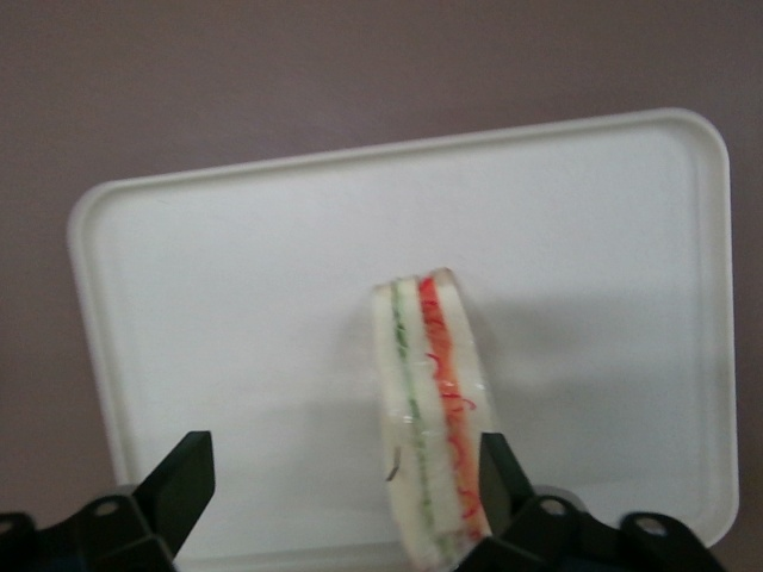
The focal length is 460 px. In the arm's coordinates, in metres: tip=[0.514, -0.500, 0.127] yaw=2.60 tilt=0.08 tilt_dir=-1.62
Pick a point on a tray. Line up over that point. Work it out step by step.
Tray: at (239, 299)
Where the gripper would land: (371, 358)
Error right in the picture ≈ -0.082 m
Error up in the picture ≈ 0.037 m
Picture right, in the arm's axes = (cos(yaw), sin(yaw)) = (cos(2.60), sin(2.60)) = (-0.857, 0.516)
Picture up, in the arm's axes = (-sin(yaw), cos(yaw)) = (-0.516, -0.857)
Move = error right × picture right + error up × picture up = -0.082 × (-0.857, 0.516) + 0.037 × (-0.516, -0.857) = (0.051, -0.074) m
New position = tip + move = (0.514, -0.500) + (0.051, -0.074) = (0.565, -0.574) m
Length of the move = √(0.051² + (-0.074)²) = 0.090 m
Lined up before the move (within 0.02 m)? 0.090 ≥ 0.02, so no
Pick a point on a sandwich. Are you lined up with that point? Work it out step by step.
Sandwich: at (429, 404)
Where the gripper would land: (371, 358)
Error right in the picture ≈ 0.032 m
Error up in the picture ≈ -0.011 m
Picture right, in the arm's axes = (cos(yaw), sin(yaw)) = (cos(2.60), sin(2.60)) = (-0.857, 0.516)
Picture up, in the arm's axes = (-sin(yaw), cos(yaw)) = (-0.516, -0.857)
Move = error right × picture right + error up × picture up = 0.032 × (-0.857, 0.516) + (-0.011) × (-0.516, -0.857) = (-0.022, 0.026) m
New position = tip + move = (0.514, -0.500) + (-0.022, 0.026) = (0.492, -0.474) m
Length of the move = √((-0.022)² + 0.026²) = 0.034 m
Lined up (within 0.02 m)? 0.034 ≥ 0.02, so no
